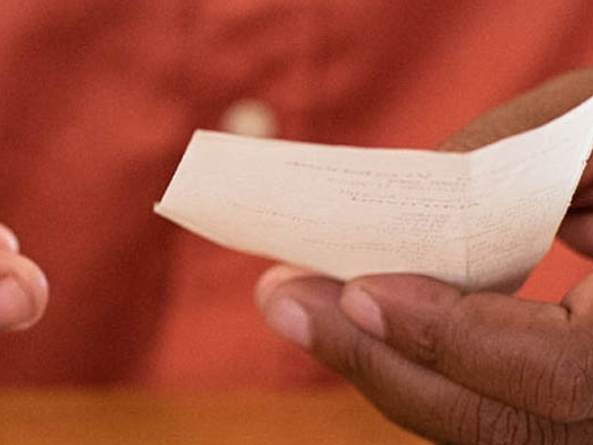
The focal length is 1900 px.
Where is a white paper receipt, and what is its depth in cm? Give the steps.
Location: (391, 201)
Opposite edges: (155, 208), (568, 196)
Apparent size = sqrt((568 - 155)^2 + (208 - 196)^2) = 413 px
Real size ≈ 9.3 cm
Depth = focal length * real size / apparent size = 1900 * 9.3 / 413 = 42.8 cm
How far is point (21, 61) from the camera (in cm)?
59.9
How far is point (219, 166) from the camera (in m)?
0.426
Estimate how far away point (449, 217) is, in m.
0.427
